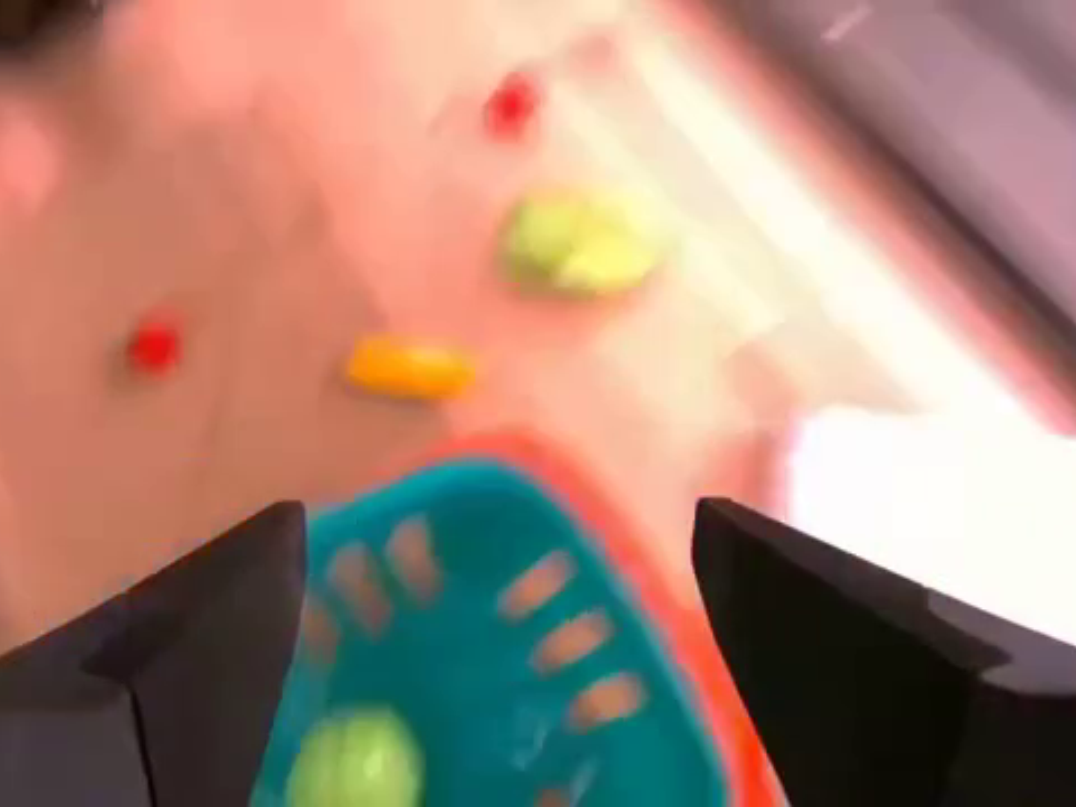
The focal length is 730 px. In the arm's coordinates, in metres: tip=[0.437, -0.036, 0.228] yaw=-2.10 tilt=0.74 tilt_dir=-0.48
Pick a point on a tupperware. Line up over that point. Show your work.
Tupperware: pixel (471, 606)
Going straight down, the gripper lands at: (489, 640)
Error right in the picture ≈ -0.009 m
Error up in the picture ≈ 0.015 m
Picture right, in the arm's axes = (cos(yaw), sin(yaw)) = (cos(-2.10), sin(-2.10)) = (-0.505, -0.863)
Picture up, in the arm's axes = (-sin(yaw), cos(yaw)) = (0.863, -0.505)
Move = error right · picture right + error up · picture up = -0.009 · (-0.505, -0.863) + 0.015 · (0.863, -0.505) = (0.017, 0.000) m
Target = tip + move = (0.437, -0.036) + (0.017, 0.000) = (0.454, -0.036) m
Distance to move = √(0.017² + 0.000²) = 0.017 m
Lined up before the move (within 0.02 m)? 0.017 < 0.02, so yes
